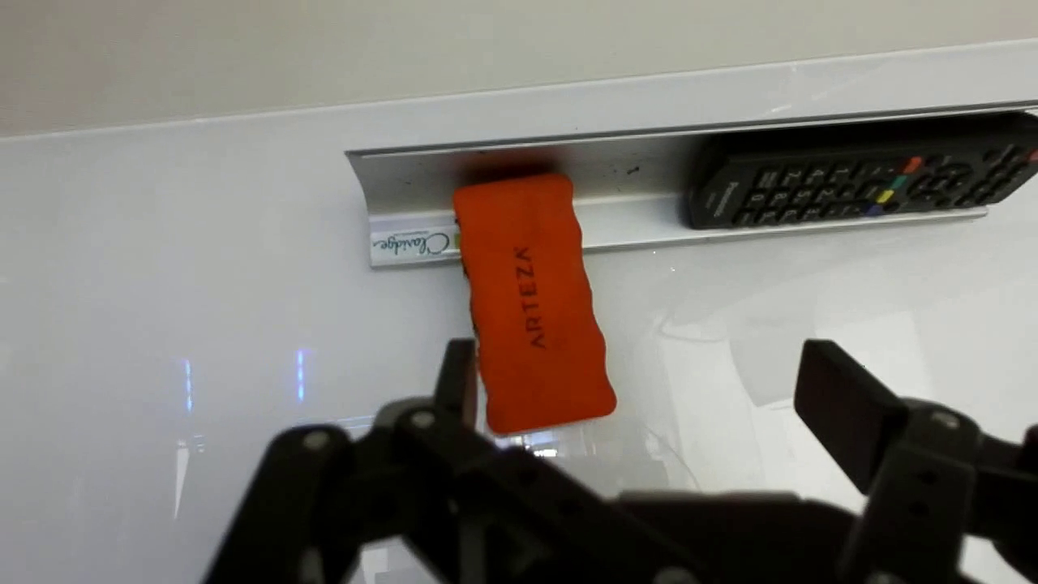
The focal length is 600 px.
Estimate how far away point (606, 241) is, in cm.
28.8
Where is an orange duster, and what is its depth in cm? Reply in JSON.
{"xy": [538, 304], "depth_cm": 25.6}
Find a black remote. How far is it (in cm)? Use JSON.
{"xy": [843, 174], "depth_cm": 25.7}
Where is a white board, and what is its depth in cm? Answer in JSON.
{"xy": [162, 299], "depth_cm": 28.5}
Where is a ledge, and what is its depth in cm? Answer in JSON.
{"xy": [413, 186], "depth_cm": 26.8}
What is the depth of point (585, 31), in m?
0.332
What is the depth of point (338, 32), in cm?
33.7
